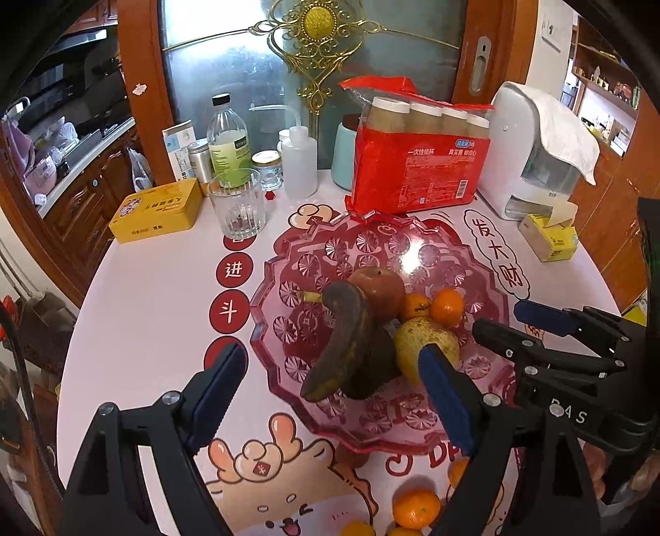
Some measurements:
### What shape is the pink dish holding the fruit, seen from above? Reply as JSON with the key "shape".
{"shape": "round"}

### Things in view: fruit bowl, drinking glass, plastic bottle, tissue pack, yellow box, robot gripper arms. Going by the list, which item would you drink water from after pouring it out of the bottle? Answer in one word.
Glass

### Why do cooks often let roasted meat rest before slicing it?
Resting helps the meat hold on to its juices when it is cut.

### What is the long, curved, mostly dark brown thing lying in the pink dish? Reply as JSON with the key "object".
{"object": "banana"}

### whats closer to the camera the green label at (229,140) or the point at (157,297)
the point at (157,297)

